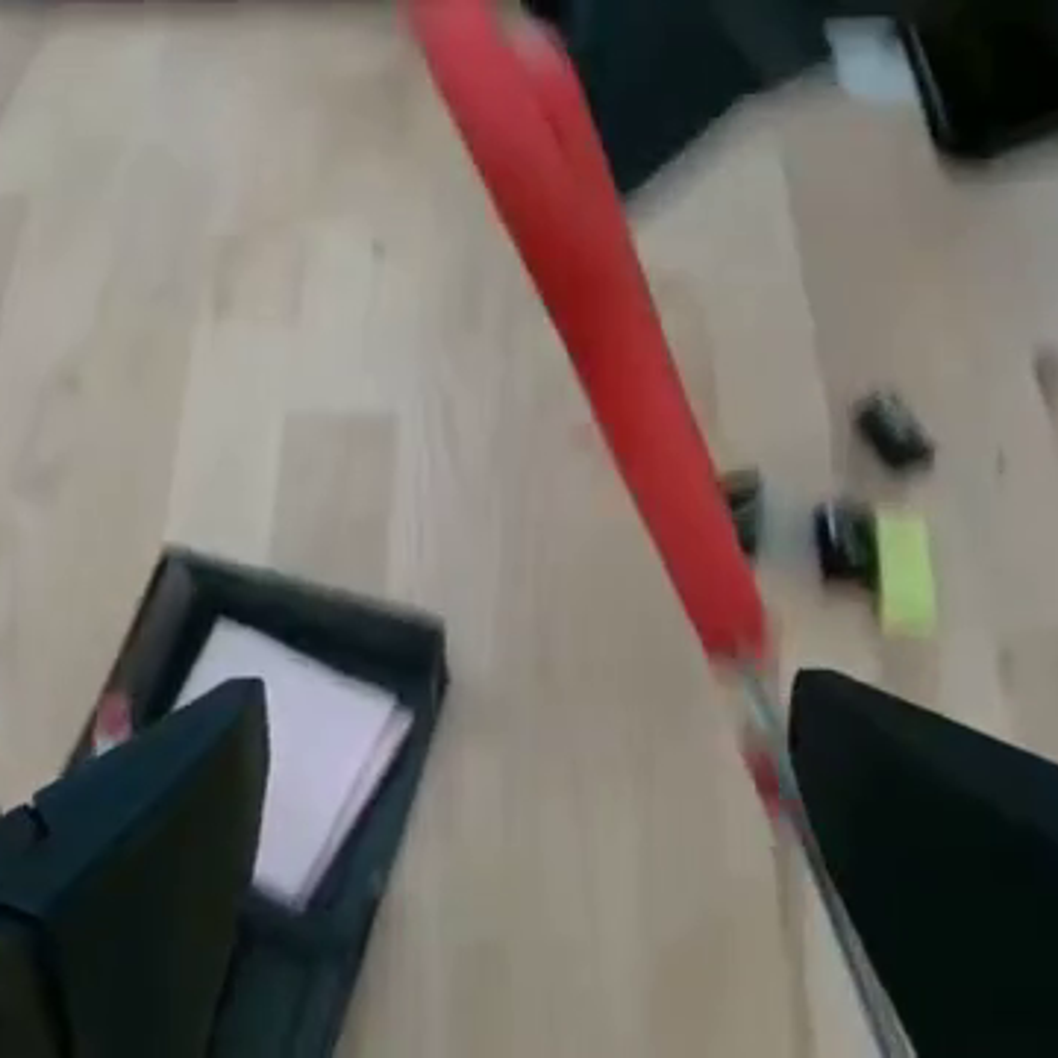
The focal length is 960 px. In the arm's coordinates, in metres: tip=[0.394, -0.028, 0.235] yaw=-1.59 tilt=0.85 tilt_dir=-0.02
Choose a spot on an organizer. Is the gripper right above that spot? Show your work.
Organizer: at (401, 650)
Going straight down, the gripper lands at: (467, 934)
Gap right in the image ≈ -0.023 m
Gap up in the image ≈ 0.092 m
Image right, in the arm's axes = (cos(yaw), sin(yaw)) = (cos(-1.59), sin(-1.59)) = (-0.019, -1.000)
Image up, in the arm's axes = (-sin(yaw), cos(yaw)) = (1.000, -0.019)
Move = gap right × image right + gap up × image up = -0.023 × (-0.019, -1.000) + 0.092 × (1.000, -0.019) = (0.092, 0.021) m
New position = tip + move = (0.394, -0.028) + (0.092, 0.021) = (0.486, -0.007) m
Distance to move = √(0.092² + 0.021²) = 0.094 m
Lined up (within 0.02 m)? 0.094 ≥ 0.02, so no
